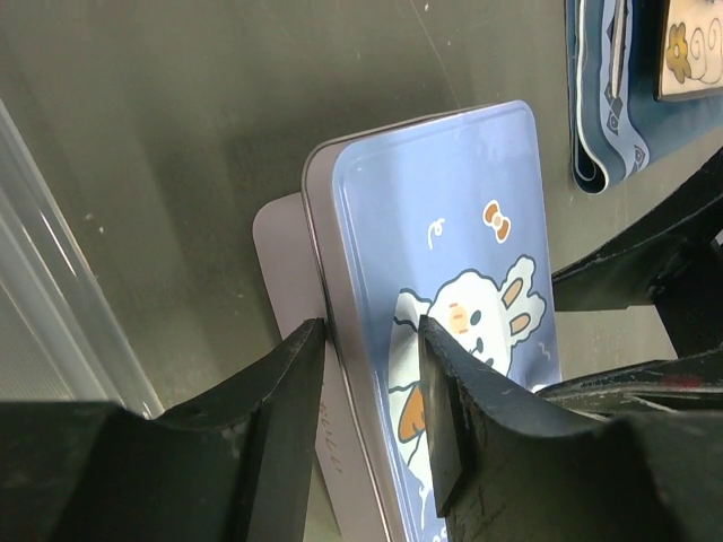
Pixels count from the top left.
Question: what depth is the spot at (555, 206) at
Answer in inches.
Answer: 12.0 in

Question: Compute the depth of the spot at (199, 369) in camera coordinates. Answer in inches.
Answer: 6.5 in

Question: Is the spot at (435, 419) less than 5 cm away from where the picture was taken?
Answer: no

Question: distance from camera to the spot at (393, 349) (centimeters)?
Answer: 14.7 cm

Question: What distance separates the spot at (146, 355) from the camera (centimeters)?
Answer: 15.3 cm

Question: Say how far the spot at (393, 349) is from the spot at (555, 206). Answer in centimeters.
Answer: 21.2 cm

